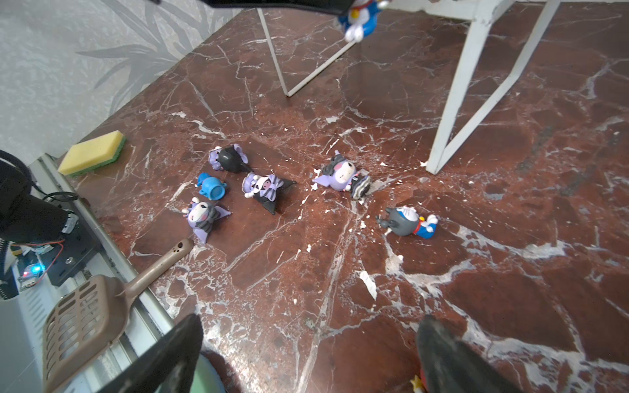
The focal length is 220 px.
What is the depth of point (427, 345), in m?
0.08
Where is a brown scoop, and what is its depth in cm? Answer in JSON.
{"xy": [86, 321], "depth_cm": 25.0}
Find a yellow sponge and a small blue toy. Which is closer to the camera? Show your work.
Yellow sponge: at (97, 152), depth ~ 44.3 cm
Small blue toy: at (405, 221), depth ~ 22.1 cm
Compare the depths: 22.1 < 44.3
Answer: small blue toy
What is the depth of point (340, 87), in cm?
39.7
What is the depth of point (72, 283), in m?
0.31
